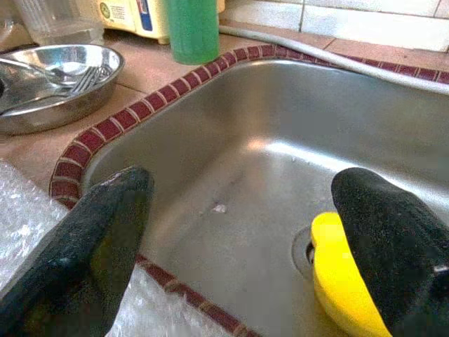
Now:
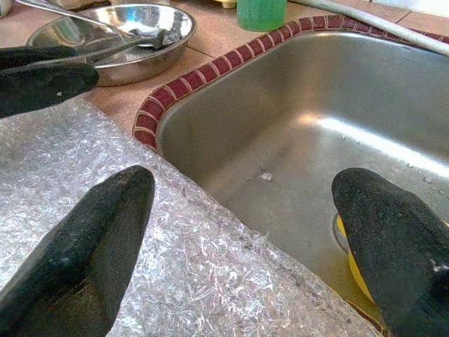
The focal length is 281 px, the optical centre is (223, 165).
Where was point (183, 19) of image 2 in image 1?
[110, 57]
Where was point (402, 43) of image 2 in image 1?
[332, 67]
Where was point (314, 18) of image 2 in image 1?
[248, 49]
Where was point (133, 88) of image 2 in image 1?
[56, 133]
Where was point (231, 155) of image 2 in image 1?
[180, 191]
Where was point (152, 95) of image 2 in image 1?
[77, 139]
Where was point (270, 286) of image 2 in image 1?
out of view
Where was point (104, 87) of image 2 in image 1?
[23, 135]
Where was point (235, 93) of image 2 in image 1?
[174, 128]
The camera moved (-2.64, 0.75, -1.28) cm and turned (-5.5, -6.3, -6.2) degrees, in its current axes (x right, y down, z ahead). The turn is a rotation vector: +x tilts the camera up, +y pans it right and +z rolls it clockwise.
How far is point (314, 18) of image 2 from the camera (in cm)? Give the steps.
Match in image 1: (248, 49)
Lens distortion: small
Corrected for the turn = (248, 49) rotated by (5.5, 6.3, 6.2) degrees = (296, 19)
Disparity in x = 296 - 314 = -18 px
Pixels from centre = 296 - 223 = 73 px
Depth = (focal length × move right - pixels from centre × move ahead) / disparity = (281 × (-2.64) - 73 × (-1.28)) / (-18) = (-741.84 - (-93.44)) / (-18) = -648.4 / (-18) = 36.0 cm
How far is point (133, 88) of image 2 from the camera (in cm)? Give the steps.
Match in image 1: (56, 133)
Lens distortion: small
Corrected for the turn = (56, 133) rotated by (5.5, 6.3, 6.2) degrees = (98, 92)
Disparity in x = 98 - 133 = -35 px
Pixels from centre = 98 - 223 = -125 px
Depth = (focal length × move right - pixels from centre × move ahead) / disparity = (281 × (-2.64) - (-125) × (-1.28)) / (-35) = (-741.84 - 160) / (-35) = -901.84 / (-35) = 25.8 cm
